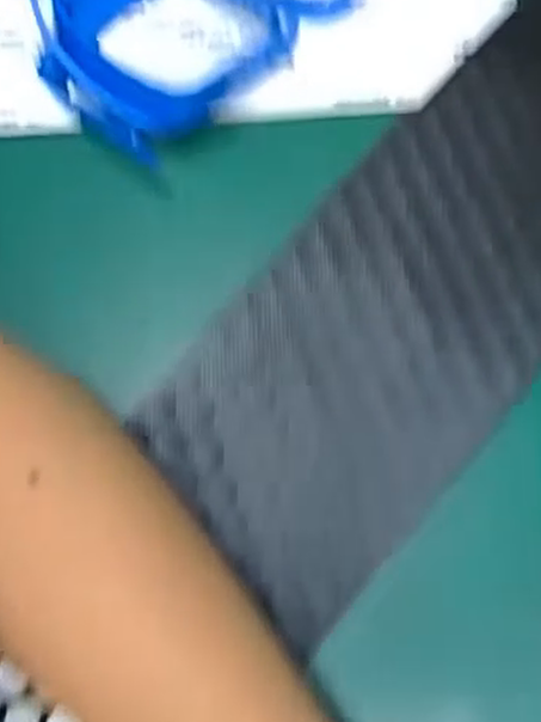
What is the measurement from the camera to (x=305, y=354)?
1.056 feet

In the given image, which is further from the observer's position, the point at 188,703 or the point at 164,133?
the point at 164,133

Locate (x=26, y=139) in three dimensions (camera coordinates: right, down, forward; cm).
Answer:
(-9.8, -8.9, 35.8)

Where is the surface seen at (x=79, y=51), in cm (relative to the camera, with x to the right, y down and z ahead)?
(-7.4, -12.0, 34.1)

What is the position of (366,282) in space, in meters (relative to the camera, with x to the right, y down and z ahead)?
(0.035, -0.029, 0.325)

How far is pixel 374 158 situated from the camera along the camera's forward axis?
0.337 metres

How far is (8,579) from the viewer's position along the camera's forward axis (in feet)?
0.856

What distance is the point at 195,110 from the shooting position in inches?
13.80

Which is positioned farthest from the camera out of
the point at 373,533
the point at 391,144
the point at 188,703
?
the point at 391,144

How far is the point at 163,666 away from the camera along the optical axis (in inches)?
10.06

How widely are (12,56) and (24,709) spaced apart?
246 mm

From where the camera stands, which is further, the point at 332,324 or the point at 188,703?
the point at 332,324

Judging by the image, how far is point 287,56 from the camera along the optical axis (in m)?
0.354

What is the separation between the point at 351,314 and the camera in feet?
1.062

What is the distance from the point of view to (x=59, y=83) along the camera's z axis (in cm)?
34.5

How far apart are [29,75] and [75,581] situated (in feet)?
0.680

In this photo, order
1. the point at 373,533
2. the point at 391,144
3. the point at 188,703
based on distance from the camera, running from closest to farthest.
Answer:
the point at 188,703 → the point at 373,533 → the point at 391,144

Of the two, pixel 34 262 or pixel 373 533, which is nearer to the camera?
pixel 373 533

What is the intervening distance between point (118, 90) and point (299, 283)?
107 millimetres

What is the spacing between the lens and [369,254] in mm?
329

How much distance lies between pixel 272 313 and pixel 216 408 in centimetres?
3.9

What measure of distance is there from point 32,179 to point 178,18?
89 millimetres
